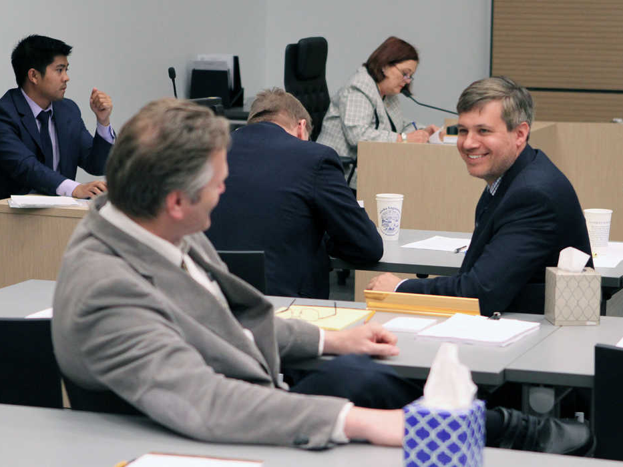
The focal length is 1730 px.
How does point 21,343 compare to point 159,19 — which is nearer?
point 21,343

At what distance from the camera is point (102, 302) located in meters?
2.60

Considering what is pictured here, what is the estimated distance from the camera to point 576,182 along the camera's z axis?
10.1 m

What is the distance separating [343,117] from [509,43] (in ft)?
15.8

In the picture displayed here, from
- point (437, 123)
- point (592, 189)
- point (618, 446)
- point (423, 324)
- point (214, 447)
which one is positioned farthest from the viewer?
point (437, 123)

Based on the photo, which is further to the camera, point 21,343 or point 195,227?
point 21,343

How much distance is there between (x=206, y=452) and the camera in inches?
101

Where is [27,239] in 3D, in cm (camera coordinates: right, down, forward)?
(-108, 2, 656)

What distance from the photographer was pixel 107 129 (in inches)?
310

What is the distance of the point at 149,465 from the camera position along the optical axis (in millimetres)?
2433

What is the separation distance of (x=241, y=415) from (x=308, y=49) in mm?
8374

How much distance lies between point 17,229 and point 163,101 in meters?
3.92

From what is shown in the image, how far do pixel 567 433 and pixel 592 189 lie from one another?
22.0 ft

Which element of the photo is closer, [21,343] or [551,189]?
[21,343]

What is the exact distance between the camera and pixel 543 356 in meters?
3.59

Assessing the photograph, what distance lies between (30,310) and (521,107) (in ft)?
5.13

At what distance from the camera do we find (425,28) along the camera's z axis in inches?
591

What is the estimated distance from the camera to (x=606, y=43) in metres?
14.1

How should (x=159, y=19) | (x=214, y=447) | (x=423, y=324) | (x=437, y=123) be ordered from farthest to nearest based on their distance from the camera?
(x=437, y=123)
(x=159, y=19)
(x=423, y=324)
(x=214, y=447)

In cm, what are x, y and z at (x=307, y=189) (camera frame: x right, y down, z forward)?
(-1, -14, 541)

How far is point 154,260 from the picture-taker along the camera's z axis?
2783 millimetres

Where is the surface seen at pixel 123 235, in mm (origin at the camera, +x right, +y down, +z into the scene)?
(-300, 3, 2759)

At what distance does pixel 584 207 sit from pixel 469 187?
64.5 inches
